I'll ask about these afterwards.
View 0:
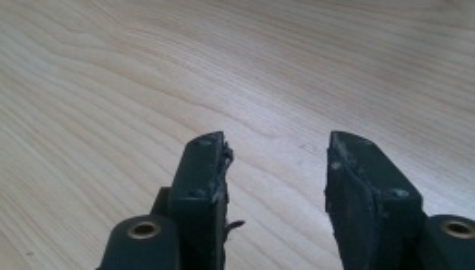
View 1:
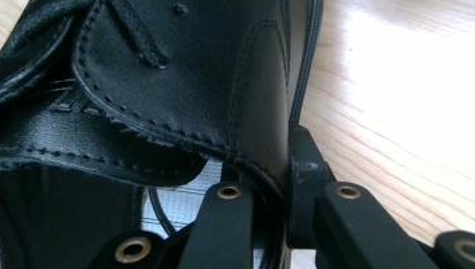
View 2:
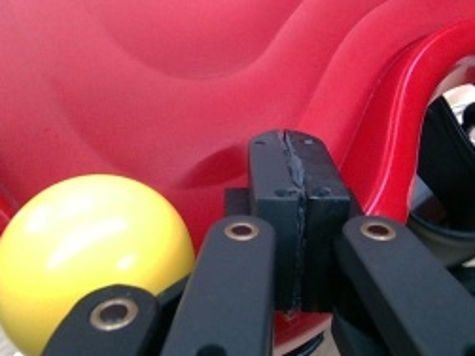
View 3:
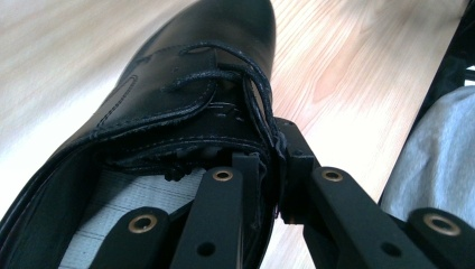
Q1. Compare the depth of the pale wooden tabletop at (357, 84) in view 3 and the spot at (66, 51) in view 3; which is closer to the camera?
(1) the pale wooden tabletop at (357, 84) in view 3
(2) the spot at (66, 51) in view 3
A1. 2

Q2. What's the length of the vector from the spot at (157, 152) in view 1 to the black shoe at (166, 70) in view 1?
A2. 2.1 centimeters.

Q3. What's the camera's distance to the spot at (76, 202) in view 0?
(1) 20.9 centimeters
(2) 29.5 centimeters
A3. 1

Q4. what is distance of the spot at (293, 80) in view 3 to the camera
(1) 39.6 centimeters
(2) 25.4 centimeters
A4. 2

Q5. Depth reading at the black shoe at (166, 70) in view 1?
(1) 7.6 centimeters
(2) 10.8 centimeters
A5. 1

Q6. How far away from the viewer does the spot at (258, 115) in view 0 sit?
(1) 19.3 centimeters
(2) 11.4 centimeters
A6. 1

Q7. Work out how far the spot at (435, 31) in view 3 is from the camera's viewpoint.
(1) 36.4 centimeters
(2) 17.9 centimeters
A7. 1

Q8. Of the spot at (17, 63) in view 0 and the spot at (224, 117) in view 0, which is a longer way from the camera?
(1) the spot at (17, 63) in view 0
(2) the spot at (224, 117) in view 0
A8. 1

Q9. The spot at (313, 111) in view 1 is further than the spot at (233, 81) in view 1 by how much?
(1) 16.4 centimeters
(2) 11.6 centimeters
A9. 2

